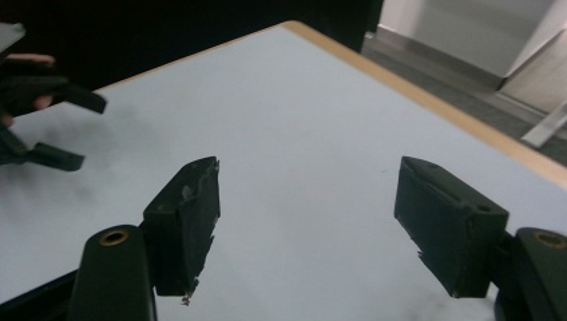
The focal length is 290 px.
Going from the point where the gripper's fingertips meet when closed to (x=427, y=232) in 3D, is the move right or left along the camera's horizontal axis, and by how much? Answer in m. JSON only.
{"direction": "right", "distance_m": 0.032}

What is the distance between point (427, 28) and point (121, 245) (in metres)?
1.814

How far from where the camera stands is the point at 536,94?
1.380 m

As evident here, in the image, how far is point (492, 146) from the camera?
0.364 meters

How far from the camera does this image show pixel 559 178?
33.0cm

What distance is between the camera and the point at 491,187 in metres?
0.310

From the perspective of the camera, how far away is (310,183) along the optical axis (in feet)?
1.033

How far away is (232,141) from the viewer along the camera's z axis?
35.6 cm

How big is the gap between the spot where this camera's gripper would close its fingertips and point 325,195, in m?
0.198

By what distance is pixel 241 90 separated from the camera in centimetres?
42.1

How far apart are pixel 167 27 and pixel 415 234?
3.958ft

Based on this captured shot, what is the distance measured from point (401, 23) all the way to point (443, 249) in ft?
6.062

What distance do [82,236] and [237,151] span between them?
175 mm

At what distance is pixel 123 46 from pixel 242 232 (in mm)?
1029

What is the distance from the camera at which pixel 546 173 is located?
0.336 m

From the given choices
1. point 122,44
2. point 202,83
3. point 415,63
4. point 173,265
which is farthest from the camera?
point 415,63

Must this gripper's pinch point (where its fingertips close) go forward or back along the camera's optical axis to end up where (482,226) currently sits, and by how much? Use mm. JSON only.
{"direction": "back", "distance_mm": 47}

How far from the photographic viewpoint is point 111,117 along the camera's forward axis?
1.263ft

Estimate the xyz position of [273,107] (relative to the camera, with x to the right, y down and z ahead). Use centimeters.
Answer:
(-1.3, -7.1, 39.6)

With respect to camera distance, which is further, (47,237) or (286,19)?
(286,19)

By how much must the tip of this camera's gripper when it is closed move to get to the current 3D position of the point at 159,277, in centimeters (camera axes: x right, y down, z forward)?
(-3.9, 2.2, -4.1)

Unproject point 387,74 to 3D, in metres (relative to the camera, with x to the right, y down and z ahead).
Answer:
(0.170, -0.140, 0.473)

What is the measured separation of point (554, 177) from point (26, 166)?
1.991 feet

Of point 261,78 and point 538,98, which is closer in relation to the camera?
point 261,78

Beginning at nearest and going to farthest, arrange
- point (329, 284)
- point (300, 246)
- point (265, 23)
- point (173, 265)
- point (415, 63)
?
point (173, 265) → point (329, 284) → point (300, 246) → point (265, 23) → point (415, 63)

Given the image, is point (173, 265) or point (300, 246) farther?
point (300, 246)

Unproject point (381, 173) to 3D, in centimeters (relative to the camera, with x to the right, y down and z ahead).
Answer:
(11.0, 1.5, 32.4)
